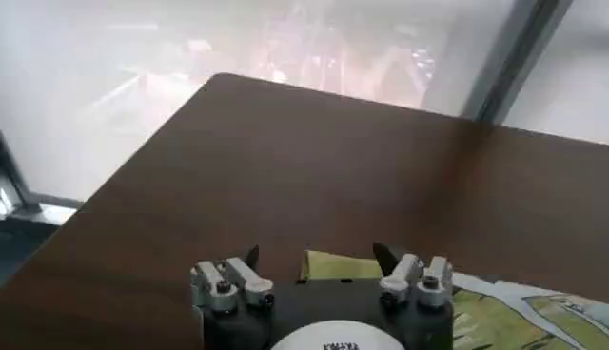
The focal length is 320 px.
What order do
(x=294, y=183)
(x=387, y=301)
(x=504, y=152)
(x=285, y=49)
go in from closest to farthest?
(x=387, y=301) → (x=294, y=183) → (x=504, y=152) → (x=285, y=49)

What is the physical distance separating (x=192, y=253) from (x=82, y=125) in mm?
811

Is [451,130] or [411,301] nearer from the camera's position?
[411,301]

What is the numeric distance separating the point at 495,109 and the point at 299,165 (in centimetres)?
55.6

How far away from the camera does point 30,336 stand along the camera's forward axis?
0.586 ft

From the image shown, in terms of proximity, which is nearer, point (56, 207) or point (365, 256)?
point (365, 256)

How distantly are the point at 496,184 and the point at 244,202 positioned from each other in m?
0.305

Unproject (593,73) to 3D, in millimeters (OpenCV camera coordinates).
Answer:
(600, -219, 651)

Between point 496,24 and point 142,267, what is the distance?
716 mm

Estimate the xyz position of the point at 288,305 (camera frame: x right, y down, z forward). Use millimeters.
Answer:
(-7, 51, 127)

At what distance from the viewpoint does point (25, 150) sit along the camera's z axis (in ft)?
2.989

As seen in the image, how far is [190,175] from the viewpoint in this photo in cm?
31.3

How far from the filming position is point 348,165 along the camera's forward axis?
1.208 feet

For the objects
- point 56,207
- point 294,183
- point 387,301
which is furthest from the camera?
point 56,207

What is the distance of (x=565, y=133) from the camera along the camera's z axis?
731mm

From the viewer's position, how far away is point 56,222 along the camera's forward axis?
3.400 ft

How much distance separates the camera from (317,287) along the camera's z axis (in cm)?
13.8

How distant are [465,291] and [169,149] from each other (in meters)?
0.309

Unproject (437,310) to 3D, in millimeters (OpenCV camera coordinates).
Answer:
(53, 53, 126)

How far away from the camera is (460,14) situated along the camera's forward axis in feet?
1.959

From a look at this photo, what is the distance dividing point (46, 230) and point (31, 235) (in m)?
0.065

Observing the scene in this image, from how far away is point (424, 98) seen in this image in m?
0.698

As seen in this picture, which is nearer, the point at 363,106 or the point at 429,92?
the point at 363,106
